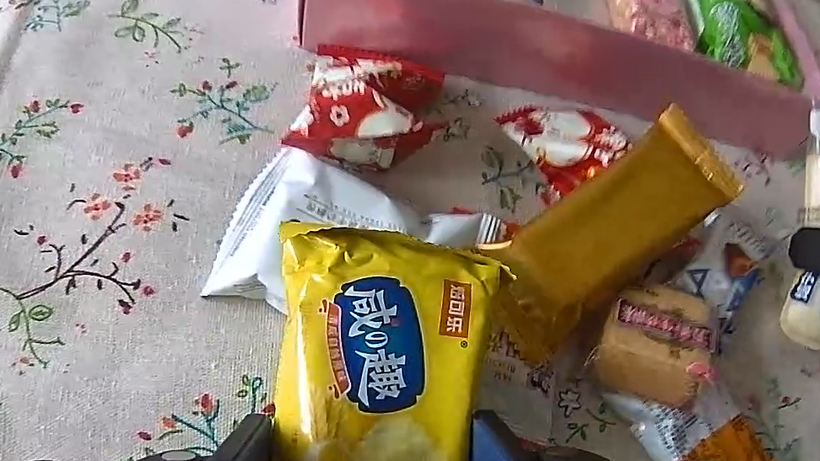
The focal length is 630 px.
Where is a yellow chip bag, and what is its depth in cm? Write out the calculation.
Position in the image: (390, 314)
Endpoints: (276, 385), (471, 405)
Size in pixels = sqrt((471 - 276)^2 + (405 - 385)^2) = 196 px
Physical size ≈ 4.4 cm
Depth = focal length * physical size / size in pixels = 630 * 4.4 / 196 = 14.1 cm
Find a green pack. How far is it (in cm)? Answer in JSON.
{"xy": [736, 25], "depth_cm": 24.4}
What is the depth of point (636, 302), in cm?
19.1
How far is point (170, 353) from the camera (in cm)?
18.4
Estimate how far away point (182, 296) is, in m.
0.193
